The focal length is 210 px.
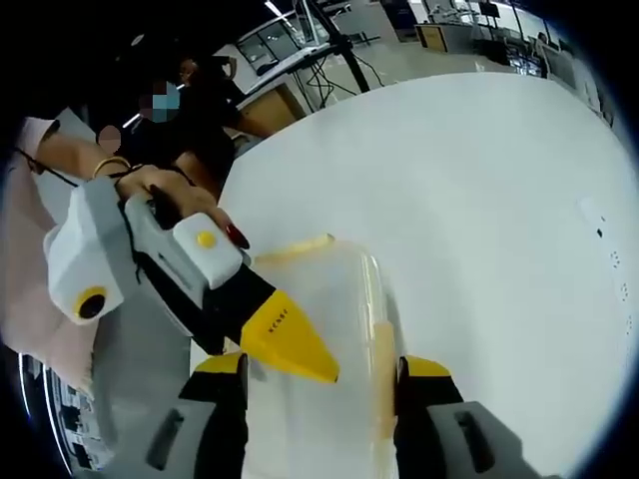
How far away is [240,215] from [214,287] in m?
0.30

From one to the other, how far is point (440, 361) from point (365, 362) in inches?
2.49

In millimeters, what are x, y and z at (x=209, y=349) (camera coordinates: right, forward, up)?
(-85, 134, -72)

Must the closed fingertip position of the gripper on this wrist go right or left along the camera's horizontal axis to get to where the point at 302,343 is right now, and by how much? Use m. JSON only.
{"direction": "left", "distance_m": 0.020}

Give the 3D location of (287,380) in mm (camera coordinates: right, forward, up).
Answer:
(-33, 182, -123)

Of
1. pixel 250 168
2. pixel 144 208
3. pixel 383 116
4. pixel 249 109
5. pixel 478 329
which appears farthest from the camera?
pixel 249 109

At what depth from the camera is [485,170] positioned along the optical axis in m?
0.18

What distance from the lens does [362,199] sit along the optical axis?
0.792ft

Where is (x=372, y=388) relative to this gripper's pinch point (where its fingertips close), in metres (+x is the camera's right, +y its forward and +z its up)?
(0.032, 0.018, -0.054)

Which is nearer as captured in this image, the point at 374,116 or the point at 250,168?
the point at 374,116

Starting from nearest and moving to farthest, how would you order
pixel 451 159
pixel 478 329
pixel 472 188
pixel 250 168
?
pixel 478 329 → pixel 472 188 → pixel 451 159 → pixel 250 168

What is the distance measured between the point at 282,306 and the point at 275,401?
0.16 meters

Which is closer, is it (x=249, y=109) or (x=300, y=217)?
(x=300, y=217)

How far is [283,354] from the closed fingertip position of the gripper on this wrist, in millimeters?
54

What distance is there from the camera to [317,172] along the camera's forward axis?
0.31m

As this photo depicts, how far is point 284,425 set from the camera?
0.16 m

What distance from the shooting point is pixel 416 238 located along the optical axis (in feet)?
0.62

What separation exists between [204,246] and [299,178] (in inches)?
10.73

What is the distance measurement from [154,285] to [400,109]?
445 millimetres

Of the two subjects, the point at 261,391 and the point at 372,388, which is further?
the point at 261,391

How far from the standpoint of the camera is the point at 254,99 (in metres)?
1.33

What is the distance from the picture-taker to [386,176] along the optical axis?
24.3cm

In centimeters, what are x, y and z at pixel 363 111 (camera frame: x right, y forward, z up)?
(8.9, 35.0, 29.8)

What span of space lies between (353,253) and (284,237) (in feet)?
0.35

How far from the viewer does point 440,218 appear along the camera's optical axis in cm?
18.6

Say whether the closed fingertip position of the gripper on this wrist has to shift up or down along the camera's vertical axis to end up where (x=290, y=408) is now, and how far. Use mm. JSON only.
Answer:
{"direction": "down", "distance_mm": 93}

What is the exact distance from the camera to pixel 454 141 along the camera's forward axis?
8.61 inches
